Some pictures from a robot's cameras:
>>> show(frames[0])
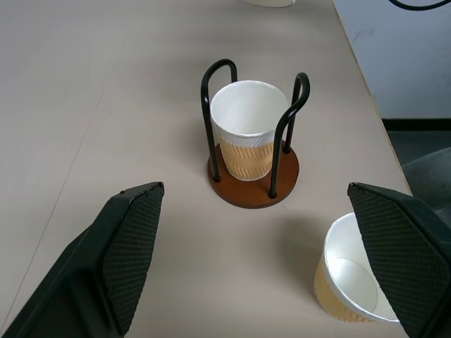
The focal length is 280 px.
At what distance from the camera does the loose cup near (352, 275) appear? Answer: roughly 26.5 cm
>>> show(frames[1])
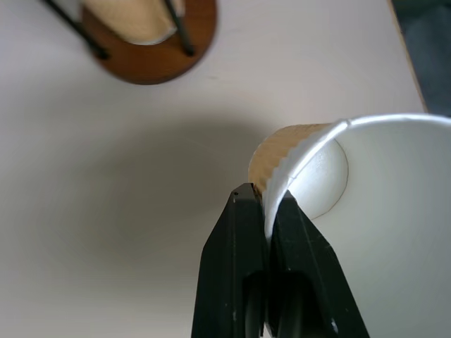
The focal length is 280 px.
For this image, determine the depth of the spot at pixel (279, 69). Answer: roughly 22.3 cm
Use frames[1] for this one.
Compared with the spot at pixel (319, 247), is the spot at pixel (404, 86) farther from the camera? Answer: yes
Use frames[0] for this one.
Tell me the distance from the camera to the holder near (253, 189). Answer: roughly 31.6 cm
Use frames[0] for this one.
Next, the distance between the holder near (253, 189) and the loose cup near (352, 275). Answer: roughly 13.1 cm
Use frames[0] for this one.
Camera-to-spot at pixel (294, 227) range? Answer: roughly 29.9 cm
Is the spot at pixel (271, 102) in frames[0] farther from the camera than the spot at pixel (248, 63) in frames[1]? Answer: yes
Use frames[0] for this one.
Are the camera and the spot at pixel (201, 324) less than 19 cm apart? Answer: no
